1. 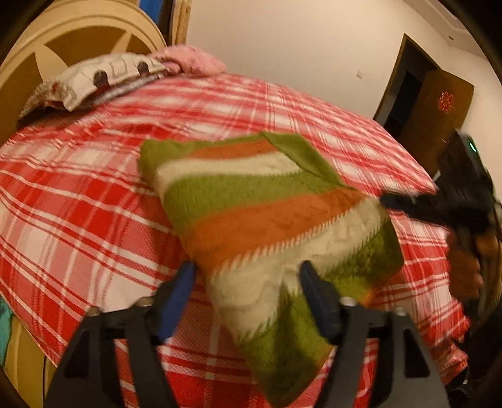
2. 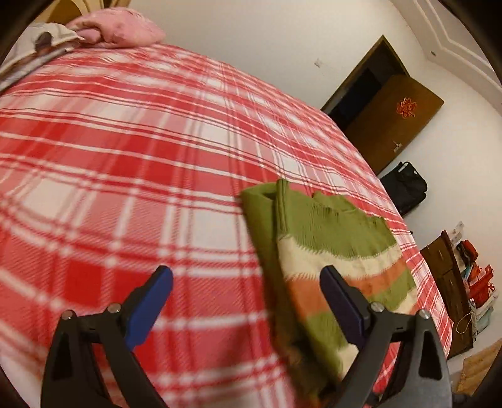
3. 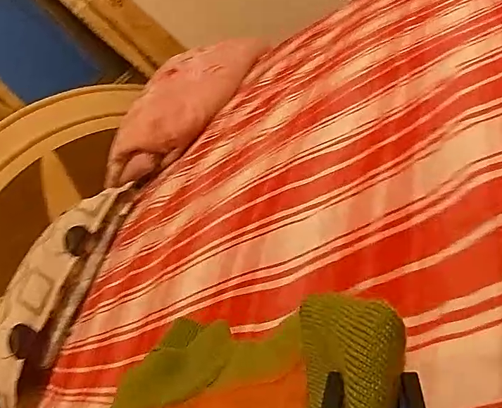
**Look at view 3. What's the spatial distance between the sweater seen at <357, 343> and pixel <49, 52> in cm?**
The Euclidean distance from the sweater seen at <357, 343> to pixel <49, 52> measures 186.9 centimetres.

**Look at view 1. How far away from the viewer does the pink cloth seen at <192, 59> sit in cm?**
The camera is separated from the pink cloth seen at <192, 59> by 75.6 centimetres.

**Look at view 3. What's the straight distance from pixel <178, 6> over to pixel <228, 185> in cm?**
Measured point to point, pixel <178, 6> and pixel <228, 185> are 145.7 centimetres apart.

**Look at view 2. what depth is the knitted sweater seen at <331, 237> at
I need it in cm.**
The depth of the knitted sweater seen at <331, 237> is 25.4 centimetres.

